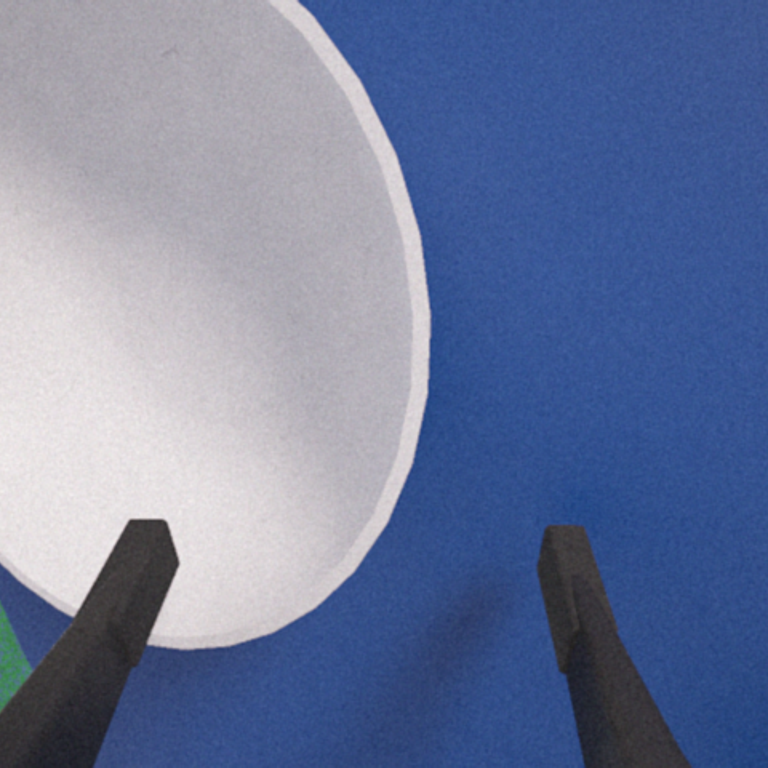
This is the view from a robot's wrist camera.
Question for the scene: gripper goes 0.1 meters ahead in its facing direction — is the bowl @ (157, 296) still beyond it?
No

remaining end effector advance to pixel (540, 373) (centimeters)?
2.8 centimeters

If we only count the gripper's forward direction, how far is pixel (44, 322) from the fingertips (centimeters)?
6.4 centimeters

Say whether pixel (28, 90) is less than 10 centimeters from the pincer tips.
No

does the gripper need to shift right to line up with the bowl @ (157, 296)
No

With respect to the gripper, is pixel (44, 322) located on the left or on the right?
Left

